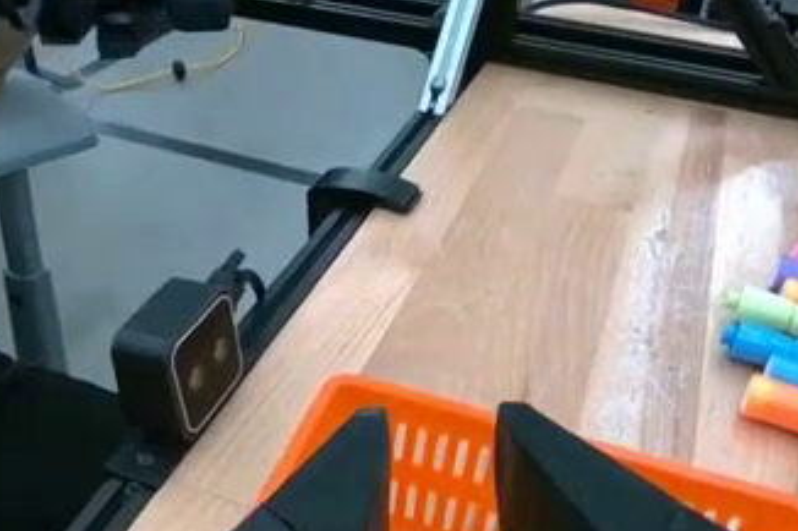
In a left-to-right scan of the image, is the marker located at <786, 407> met after or before the midpoint? Answer in JSON.
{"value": "after"}
Of left or right, which half of the picture lacks the marker located at <786, 407>? Answer in JSON.
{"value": "left"}
